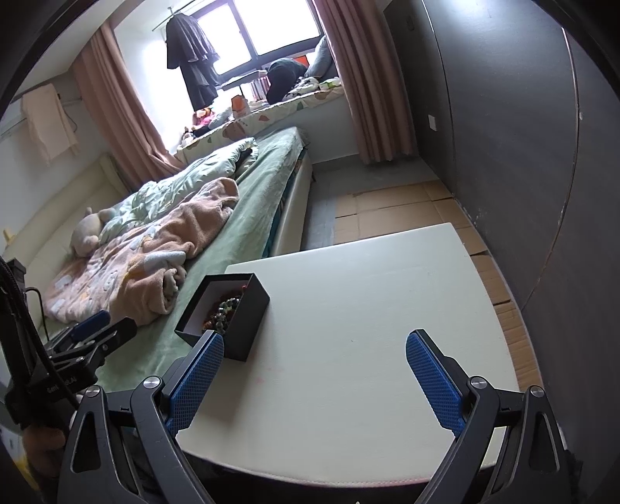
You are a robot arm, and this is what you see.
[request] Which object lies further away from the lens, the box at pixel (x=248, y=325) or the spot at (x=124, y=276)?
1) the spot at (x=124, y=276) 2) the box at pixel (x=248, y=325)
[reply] 1
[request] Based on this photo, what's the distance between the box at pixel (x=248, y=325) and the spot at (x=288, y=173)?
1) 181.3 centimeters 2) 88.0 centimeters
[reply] 2
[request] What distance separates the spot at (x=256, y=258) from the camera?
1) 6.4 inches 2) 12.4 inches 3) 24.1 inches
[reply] 3
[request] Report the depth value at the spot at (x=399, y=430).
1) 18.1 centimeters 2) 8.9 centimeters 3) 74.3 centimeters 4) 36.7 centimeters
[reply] 1
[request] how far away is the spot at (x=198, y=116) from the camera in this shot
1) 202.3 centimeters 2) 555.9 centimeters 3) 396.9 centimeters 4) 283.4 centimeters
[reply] 1
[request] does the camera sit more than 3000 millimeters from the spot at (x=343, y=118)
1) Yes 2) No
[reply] 2
